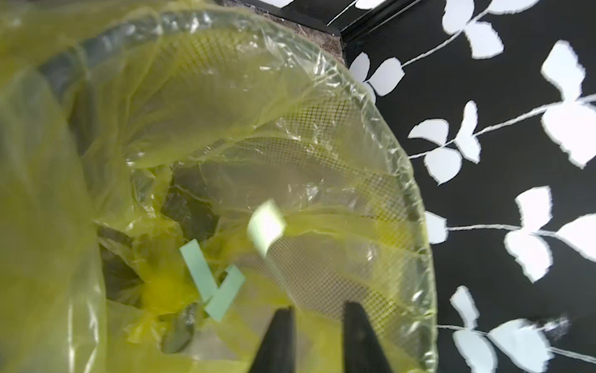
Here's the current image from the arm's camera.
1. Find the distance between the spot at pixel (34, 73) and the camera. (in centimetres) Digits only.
7.0
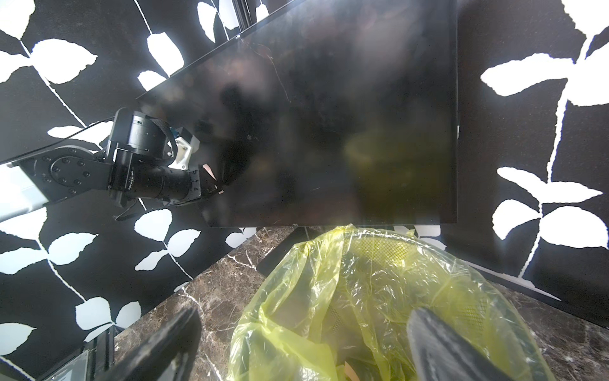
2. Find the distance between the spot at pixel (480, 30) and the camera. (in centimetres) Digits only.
33.0
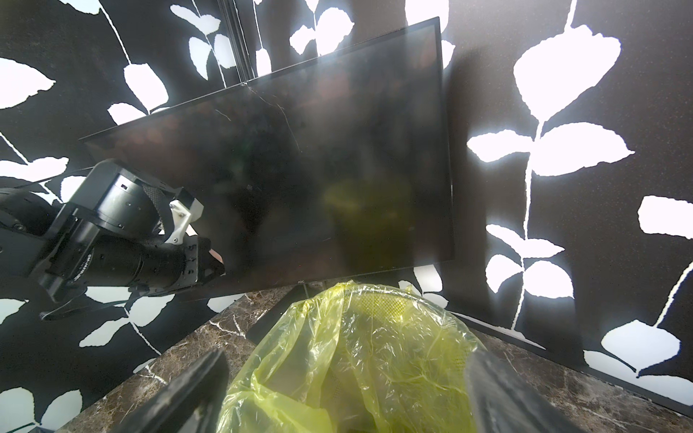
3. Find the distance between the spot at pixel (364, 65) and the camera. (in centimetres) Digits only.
33.9
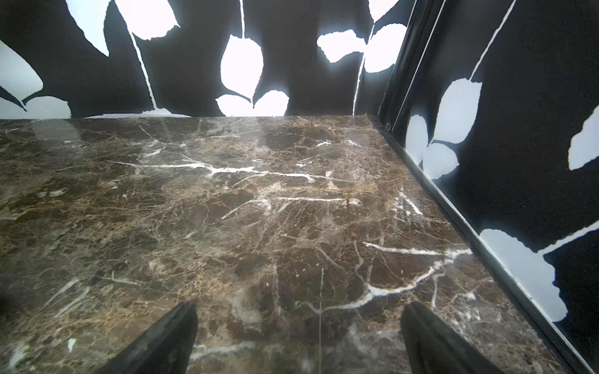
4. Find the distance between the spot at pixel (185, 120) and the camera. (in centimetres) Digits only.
36.1
